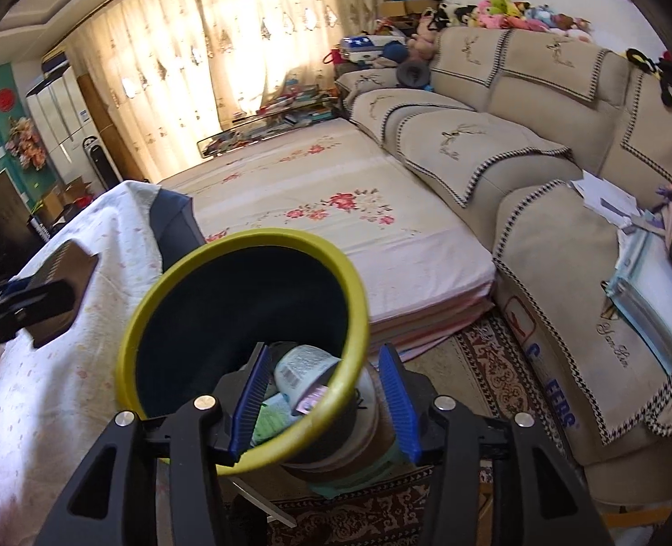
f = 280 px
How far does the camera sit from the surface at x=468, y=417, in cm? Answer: About 6.7 cm
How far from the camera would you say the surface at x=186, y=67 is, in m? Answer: About 1.765 m
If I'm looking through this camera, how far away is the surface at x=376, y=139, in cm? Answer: About 147.1 cm
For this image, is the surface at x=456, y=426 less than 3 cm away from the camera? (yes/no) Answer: No
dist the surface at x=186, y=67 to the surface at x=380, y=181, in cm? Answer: About 223.9 cm
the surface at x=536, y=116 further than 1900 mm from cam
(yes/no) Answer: No
